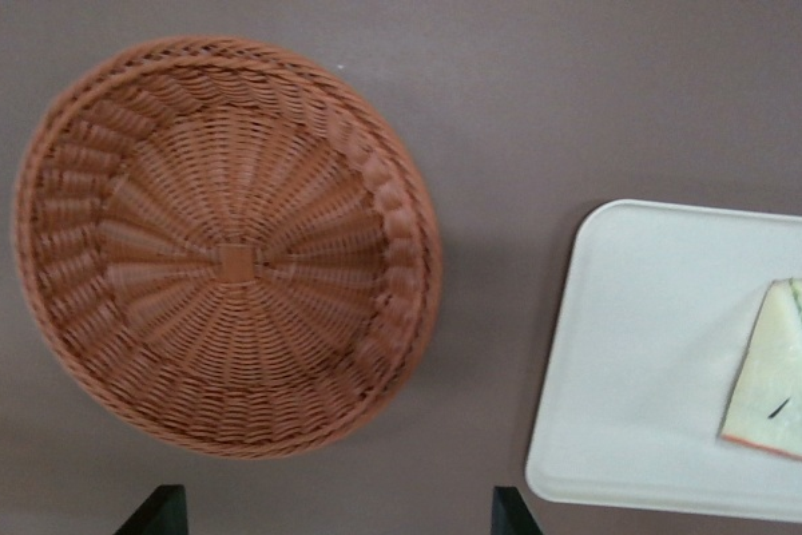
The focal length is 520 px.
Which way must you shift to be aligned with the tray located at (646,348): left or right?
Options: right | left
right

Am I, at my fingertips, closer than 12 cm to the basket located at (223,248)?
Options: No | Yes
No

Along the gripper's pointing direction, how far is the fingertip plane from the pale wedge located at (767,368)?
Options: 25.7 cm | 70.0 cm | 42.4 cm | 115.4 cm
25.7 cm

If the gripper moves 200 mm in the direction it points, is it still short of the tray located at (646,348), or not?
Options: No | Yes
Yes

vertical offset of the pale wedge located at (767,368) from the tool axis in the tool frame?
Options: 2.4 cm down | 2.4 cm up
2.4 cm down

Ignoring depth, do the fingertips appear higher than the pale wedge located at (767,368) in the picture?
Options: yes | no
no

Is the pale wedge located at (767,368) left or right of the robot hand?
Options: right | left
right

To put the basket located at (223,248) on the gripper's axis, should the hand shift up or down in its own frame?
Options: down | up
up

